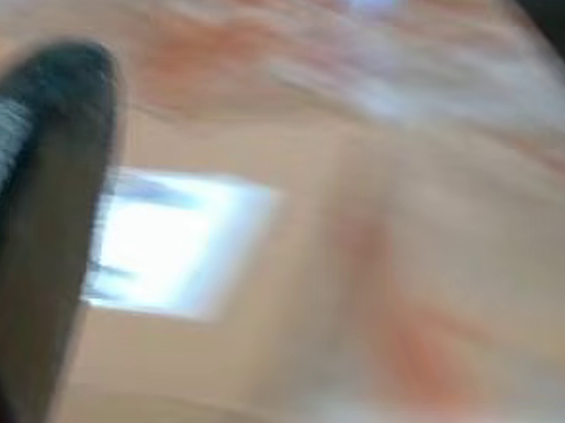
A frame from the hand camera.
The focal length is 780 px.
(1) Which one's nearer, the spot at x=410, y=301 or the spot at x=236, y=404?
Solution: The spot at x=236, y=404.
(2) Distance of the spot at x=426, y=108 from the lens (inches)? Round it.
Solution: 20 in.
(3) Looking at this photo, what's the depth of the spot at x=370, y=169 (inches)? Round it.
Solution: 17 in.
(4) Which one is closer up, the spot at x=23, y=117 or the spot at x=307, y=73?
Solution: The spot at x=23, y=117.
(5) How far into the scene is the spot at x=414, y=335, counting from the camera (inches)? Round it.
Solution: 12 in.
